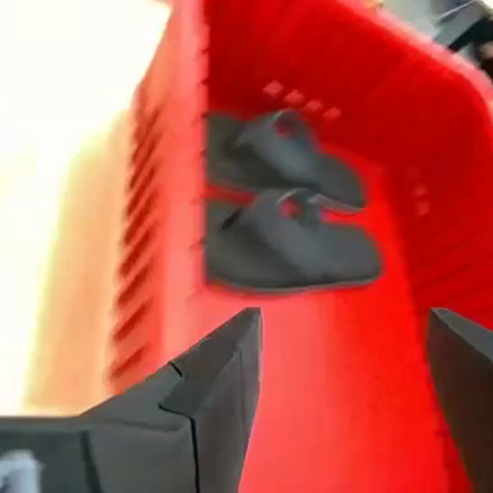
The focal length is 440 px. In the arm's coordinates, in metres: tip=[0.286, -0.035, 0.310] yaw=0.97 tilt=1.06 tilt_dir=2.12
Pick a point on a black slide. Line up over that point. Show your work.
Black slide: pixel (275, 252)
Spot straight below the gripper: (65, 459)
Gap right in the image ≈ 0.149 m
Gap up in the image ≈ 0.211 m
Image right, in the arm's axes = (cos(yaw), sin(yaw)) = (cos(0.97), sin(0.97)) = (0.565, 0.825)
Image up, in the arm's axes = (-sin(yaw), cos(yaw)) = (-0.825, 0.565)
Move = gap right · image right + gap up · image up = 0.149 · (0.565, 0.825) + 0.211 · (-0.825, 0.565) = (-0.090, 0.242) m
Target = tip + move = (0.286, -0.035) + (-0.090, 0.242) = (0.196, 0.207) m
Length of the move = √((-0.090)² + 0.242²) = 0.258 m
Lined up already (within 0.02 m)? 0.258 ≥ 0.02, so no
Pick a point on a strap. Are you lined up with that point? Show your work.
Strap: pixel (275, 138)
Spot straight below the gripper: (65, 459)
Gap right in the image ≈ 0.125 m
Gap up in the image ≈ 0.348 m
Image right, in the arm's axes = (cos(yaw), sin(yaw)) = (cos(0.97), sin(0.97)) = (0.565, 0.825)
Image up, in the arm's axes = (-sin(yaw), cos(yaw)) = (-0.825, 0.565)
Move = gap right · image right + gap up · image up = 0.125 · (0.565, 0.825) + 0.348 · (-0.825, 0.565) = (-0.216, 0.300) m
Target = tip + move = (0.286, -0.035) + (-0.216, 0.300) = (0.070, 0.265) m
Length of the move = √((-0.216)² + 0.300²) = 0.370 m
Lined up (within 0.02 m)? 0.370 ≥ 0.02, so no
